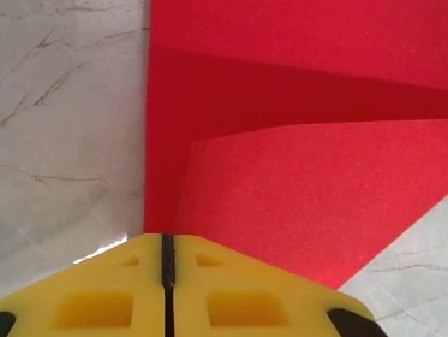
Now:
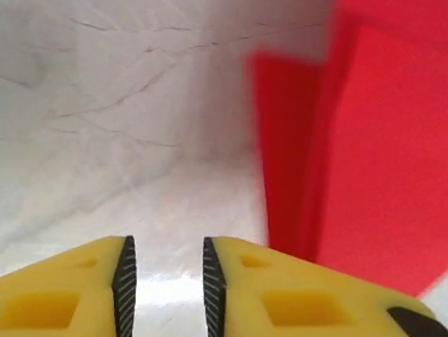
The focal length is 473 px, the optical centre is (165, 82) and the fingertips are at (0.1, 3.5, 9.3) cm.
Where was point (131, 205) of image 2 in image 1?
[32, 265]
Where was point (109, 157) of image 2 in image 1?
out of view
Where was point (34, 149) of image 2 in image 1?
out of view
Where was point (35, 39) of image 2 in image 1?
out of view
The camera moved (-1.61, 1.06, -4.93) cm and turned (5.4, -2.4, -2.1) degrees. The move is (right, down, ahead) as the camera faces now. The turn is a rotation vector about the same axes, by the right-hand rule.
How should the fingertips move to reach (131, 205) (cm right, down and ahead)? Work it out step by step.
In image 1: (32, 265)
Lens distortion: small
Without the rotation = (32, 265) rotated by (-5.4, 2.4, 2.1) degrees = (40, 311)
Parallax in y = 311 - 205 = 106 px
Pixels from centre = 311 - 82 = 229 px
Depth = (focal length * move down - pixels from centre * move ahead) / parallax = (473 * 1.06 - 229 * (-4.93)) / 106 = (501.38 - (-1128.97)) / 106 = 1630.35 / 106 = 15.4 cm
Right of the camera = (x - centre x) * depth / focal length = (131 - 165) * 15.4 / 473 = -1.1 cm
Down from the camera = (y - centre y) * depth / focal length = (205 - 82) * 15.4 / 473 = 4.0 cm
From the fingertips = (right, down, depth) - fingertips = (-1.1, 4.0, 15.4) - (0.1, 3.5, 9.3) = (-1.2, 0.5, 6.1) cm
Between the fingers? no
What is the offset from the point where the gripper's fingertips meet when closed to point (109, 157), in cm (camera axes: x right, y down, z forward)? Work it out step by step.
In image 1: out of view, so can't triangulate
Estimated depth: about 14.9 cm
Right of the camera = (x - centre x) * depth / focal length = (109 - 165) * 14.9 / 473 = -1.8 cm
Down from the camera = (y - centre y) * depth / focal length = (157 - 82) * 14.9 / 473 = 2.4 cm
From the fingertips = (right, down, depth) - fingertips = (-1.8, 2.4, 14.9) - (0.1, 3.5, 9.3) = (-1.9, -1.1, 5.6) cm
Between the fingers? no
